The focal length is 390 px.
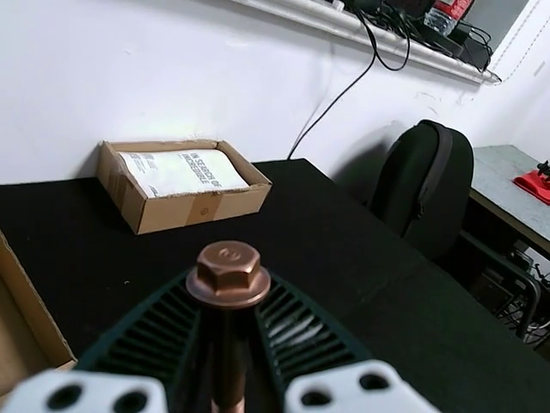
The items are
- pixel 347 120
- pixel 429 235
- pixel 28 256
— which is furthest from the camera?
pixel 429 235

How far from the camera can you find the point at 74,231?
1.279 feet

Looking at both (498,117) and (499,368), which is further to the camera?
(498,117)

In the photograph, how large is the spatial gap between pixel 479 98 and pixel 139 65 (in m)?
1.090

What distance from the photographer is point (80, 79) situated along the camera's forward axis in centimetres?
38.1

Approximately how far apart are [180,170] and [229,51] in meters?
0.158

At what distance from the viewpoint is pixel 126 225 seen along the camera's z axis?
0.423 m

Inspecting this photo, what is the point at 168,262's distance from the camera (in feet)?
1.326

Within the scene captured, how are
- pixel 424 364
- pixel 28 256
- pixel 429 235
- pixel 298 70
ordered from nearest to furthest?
pixel 28 256 → pixel 424 364 → pixel 298 70 → pixel 429 235

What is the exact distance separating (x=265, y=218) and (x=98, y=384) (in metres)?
0.469

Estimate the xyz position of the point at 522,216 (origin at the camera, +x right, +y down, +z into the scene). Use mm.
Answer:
(676, 26, 1069)

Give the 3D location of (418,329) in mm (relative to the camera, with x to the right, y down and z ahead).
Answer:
(173, 150, 475)

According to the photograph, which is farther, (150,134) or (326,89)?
(326,89)

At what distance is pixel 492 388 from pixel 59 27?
0.577 m

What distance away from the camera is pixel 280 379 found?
0.080 meters

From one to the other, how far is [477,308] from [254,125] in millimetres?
426

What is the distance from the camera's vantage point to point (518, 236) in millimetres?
1089

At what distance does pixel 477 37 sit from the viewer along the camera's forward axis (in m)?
1.017

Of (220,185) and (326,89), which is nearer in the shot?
(220,185)

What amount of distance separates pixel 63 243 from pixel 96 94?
155 millimetres

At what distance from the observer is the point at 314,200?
640 millimetres

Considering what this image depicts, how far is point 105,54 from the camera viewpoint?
382 millimetres

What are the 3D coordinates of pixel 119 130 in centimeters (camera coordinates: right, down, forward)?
(-17.9, -8.8, 44.7)
